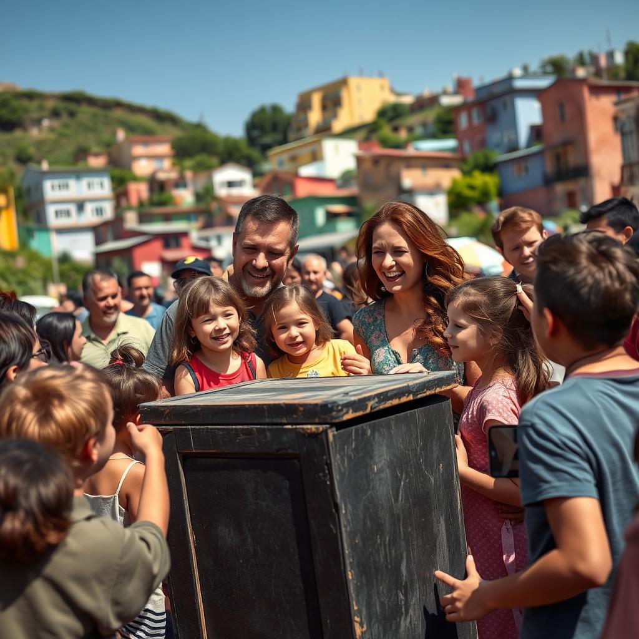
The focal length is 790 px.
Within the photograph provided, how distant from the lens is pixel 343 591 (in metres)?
2.38

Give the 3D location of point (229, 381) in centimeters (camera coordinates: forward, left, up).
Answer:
(411, 47, -32)

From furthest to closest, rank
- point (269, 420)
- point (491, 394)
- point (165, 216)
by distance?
point (165, 216) → point (491, 394) → point (269, 420)

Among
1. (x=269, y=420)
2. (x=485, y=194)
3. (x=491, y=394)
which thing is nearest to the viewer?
(x=269, y=420)

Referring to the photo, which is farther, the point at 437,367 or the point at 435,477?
the point at 437,367

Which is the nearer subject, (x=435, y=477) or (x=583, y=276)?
(x=583, y=276)

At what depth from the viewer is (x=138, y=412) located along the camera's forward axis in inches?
144

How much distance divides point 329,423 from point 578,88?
50815 mm

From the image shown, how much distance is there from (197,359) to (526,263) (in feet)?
9.07

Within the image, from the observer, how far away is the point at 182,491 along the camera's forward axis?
8.89 feet

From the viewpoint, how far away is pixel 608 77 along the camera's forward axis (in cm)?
6669

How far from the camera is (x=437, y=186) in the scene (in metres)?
56.6

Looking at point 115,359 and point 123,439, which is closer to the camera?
point 123,439

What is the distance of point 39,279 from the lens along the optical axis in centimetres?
4931

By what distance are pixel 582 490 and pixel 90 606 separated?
4.28 feet

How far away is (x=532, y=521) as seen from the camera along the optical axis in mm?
2127

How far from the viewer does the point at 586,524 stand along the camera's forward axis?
6.34 feet

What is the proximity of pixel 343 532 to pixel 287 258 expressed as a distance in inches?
96.2

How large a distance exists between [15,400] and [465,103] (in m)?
69.5

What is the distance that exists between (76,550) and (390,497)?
39.6 inches

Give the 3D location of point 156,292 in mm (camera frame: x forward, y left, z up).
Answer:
(13688, 2831, 462)

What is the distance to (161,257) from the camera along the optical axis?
54.8 metres

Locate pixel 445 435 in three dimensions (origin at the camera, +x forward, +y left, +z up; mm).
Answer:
(2891, -462, -426)
